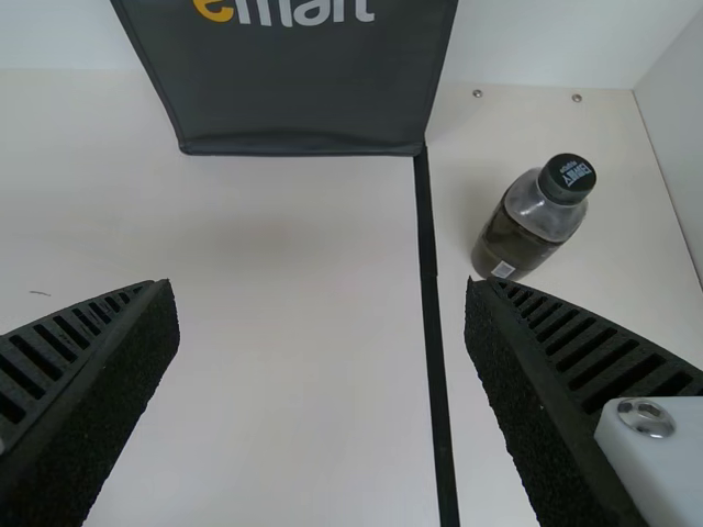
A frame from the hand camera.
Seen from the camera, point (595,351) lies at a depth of 3 inches.
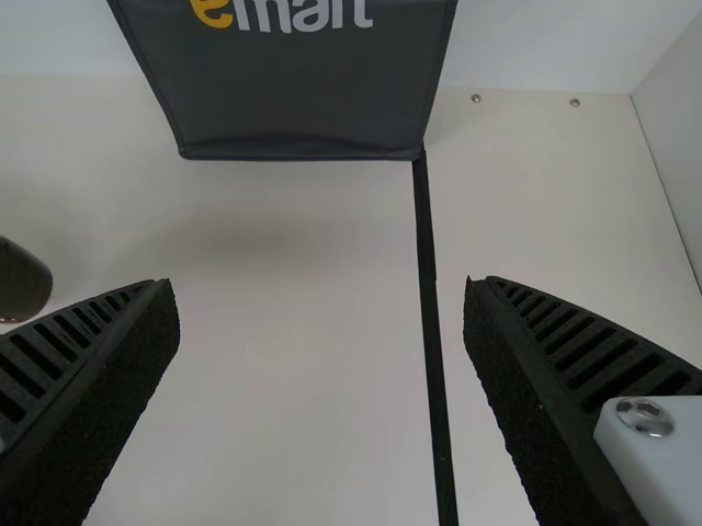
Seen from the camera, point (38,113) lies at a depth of 22 inches.
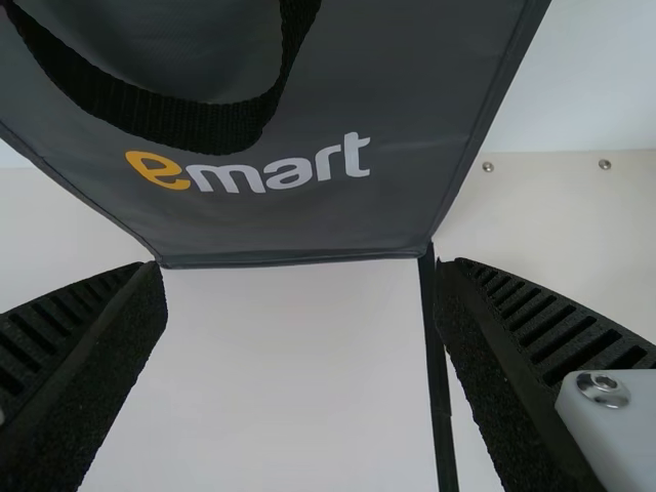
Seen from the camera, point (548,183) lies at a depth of 19 inches.
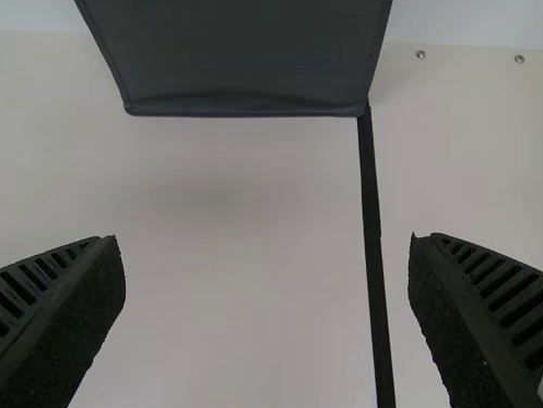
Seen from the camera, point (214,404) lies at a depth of 15 inches.
